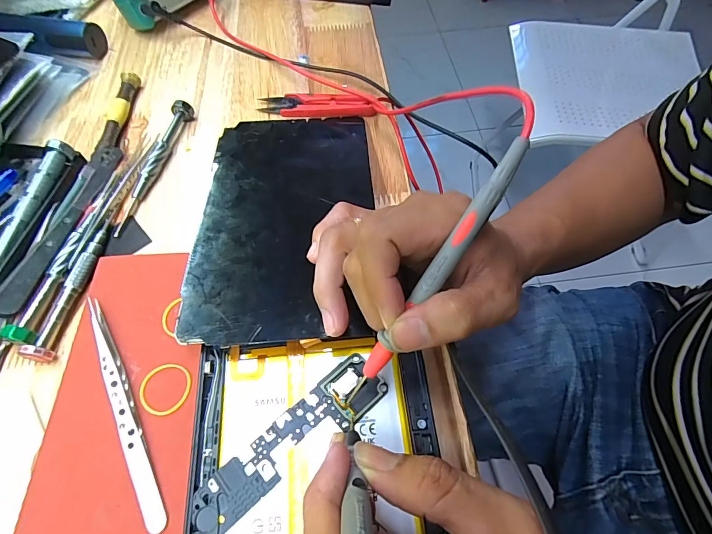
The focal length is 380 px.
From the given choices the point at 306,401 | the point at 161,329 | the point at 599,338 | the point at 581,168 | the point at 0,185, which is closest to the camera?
the point at 306,401

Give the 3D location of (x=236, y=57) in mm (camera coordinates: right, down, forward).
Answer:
(-117, -204, 376)

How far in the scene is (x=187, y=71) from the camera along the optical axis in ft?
1.202

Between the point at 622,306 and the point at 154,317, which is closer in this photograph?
the point at 154,317

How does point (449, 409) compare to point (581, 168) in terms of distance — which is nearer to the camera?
point (449, 409)

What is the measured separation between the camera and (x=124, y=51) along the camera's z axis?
0.386 metres

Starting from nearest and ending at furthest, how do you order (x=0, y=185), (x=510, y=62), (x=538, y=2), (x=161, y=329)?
(x=161, y=329), (x=0, y=185), (x=510, y=62), (x=538, y=2)

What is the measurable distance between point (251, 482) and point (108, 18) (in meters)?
0.486

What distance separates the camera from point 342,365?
0.213 meters

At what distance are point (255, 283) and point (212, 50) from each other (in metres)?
0.289

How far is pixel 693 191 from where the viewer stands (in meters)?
0.290

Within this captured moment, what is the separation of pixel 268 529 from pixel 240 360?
0.083m

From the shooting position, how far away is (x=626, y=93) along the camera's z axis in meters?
0.809

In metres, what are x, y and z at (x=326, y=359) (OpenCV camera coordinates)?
(-0.017, 0.052, 0.218)

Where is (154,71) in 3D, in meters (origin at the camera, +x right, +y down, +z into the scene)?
(-0.193, -0.187, 0.368)

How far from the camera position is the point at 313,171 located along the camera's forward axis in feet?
0.958

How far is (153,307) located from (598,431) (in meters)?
0.362

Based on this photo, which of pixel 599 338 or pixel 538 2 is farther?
pixel 538 2

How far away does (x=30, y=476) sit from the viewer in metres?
0.198

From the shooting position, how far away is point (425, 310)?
0.170m

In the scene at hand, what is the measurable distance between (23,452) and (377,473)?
0.197 metres

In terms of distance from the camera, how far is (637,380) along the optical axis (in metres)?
0.346

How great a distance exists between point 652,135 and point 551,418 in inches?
10.25
